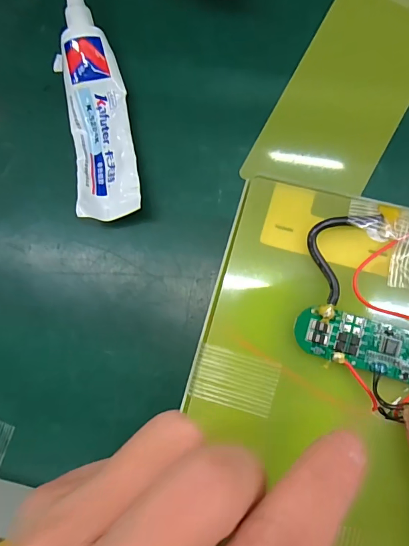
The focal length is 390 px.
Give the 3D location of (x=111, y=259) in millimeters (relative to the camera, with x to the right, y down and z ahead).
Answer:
(-54, -7, 230)

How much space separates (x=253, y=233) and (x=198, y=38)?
0.162 metres

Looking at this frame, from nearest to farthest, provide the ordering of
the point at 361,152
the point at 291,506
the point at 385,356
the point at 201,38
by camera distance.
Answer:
1. the point at 291,506
2. the point at 385,356
3. the point at 361,152
4. the point at 201,38

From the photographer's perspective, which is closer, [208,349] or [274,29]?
[208,349]

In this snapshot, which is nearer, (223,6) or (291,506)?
(291,506)

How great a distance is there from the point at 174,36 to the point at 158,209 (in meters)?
0.109

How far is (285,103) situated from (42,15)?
164 millimetres

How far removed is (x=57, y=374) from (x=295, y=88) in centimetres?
21.3

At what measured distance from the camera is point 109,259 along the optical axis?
0.756 feet

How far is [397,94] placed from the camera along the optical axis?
0.219m

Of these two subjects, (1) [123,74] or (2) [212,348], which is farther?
(1) [123,74]

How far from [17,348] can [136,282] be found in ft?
0.265

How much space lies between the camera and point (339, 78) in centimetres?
22.4

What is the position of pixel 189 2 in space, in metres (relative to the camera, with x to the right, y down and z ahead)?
(-0.009, -0.167, 0.250)

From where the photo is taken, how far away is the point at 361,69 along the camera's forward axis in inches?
8.78

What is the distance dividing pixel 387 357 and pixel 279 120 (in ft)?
0.497

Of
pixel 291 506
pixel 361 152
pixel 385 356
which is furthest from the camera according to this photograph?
pixel 361 152

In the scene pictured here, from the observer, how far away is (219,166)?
22.6 centimetres

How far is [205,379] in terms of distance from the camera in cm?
14.1

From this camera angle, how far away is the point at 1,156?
24.5 centimetres

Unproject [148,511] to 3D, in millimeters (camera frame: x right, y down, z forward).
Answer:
(-13, 54, 87)

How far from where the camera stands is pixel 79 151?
23.4cm

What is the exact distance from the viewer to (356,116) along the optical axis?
222 millimetres
